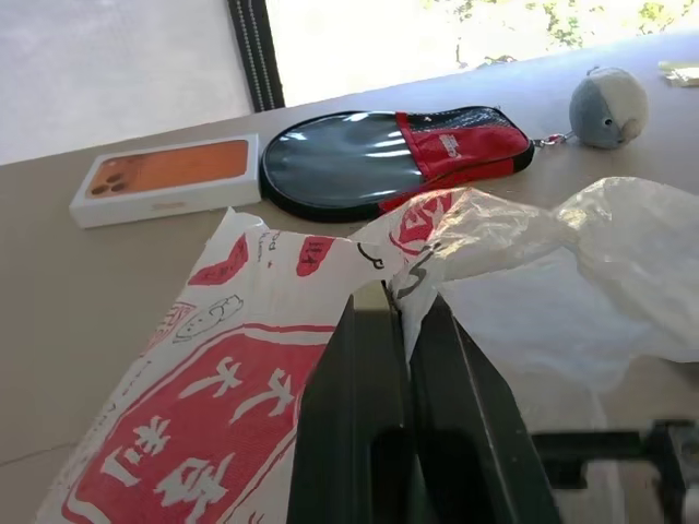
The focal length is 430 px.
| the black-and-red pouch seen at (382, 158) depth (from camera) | 43.3 cm |
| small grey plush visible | yes |
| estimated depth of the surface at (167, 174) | 43.5 cm |
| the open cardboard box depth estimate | open cardboard box not found |
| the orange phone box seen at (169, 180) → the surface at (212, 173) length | 4.3 cm |
